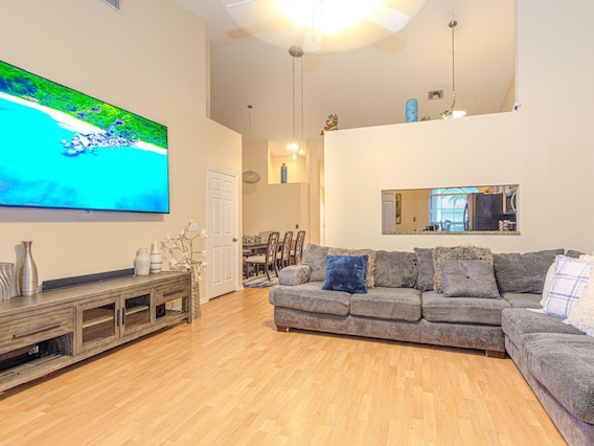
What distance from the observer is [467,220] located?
4.00m

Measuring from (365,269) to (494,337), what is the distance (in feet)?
4.10

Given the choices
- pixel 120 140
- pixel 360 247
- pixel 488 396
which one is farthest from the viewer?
pixel 360 247

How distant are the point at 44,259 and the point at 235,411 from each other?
2036 millimetres

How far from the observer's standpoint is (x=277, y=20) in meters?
4.68

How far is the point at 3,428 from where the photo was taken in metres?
1.82

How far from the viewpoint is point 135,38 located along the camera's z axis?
12.1 feet

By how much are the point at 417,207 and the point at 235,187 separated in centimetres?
296

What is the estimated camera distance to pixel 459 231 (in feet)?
13.2

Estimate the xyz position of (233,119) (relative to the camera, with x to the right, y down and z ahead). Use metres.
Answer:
(-1.56, -2.54, 8.35)

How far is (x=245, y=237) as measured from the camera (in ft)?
27.9

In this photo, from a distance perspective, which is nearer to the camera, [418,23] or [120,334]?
[120,334]

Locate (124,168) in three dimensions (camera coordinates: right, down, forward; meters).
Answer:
(-1.74, -0.55, 3.40)

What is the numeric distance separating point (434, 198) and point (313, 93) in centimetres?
403

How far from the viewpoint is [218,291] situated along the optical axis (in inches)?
204

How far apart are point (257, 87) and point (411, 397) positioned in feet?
21.0

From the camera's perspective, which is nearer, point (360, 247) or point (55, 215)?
point (55, 215)

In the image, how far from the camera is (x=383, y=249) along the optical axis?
14.1 ft

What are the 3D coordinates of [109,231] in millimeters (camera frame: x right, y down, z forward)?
(-1881, 89, 3369)

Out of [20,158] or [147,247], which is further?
[147,247]

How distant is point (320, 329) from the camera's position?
11.1 feet

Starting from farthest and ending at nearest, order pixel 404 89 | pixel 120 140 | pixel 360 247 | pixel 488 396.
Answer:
pixel 404 89
pixel 360 247
pixel 120 140
pixel 488 396

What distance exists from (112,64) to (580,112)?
16.0 feet
